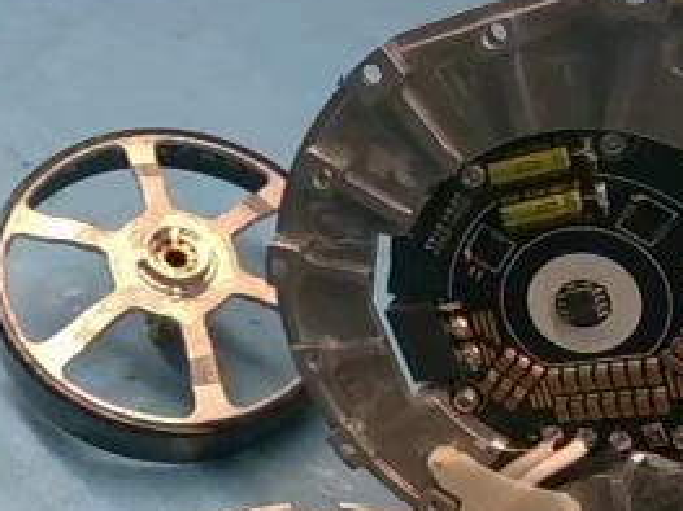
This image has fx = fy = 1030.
Operator: How far from the camera would you say the spot at (666, 45) is?
1) 30 centimetres
2) 45 centimetres
3) 20 centimetres
4) 13 centimetres
Robot: 4)
Operator: How far into the scene is the spot at (74, 239), counting from the camera?
1) 11 centimetres
2) 23 centimetres
Robot: 2)
Operator: For the log: distance between the spot at (437, 291) and the spot at (551, 226)? No need to be exact.
Robot: 2 centimetres.
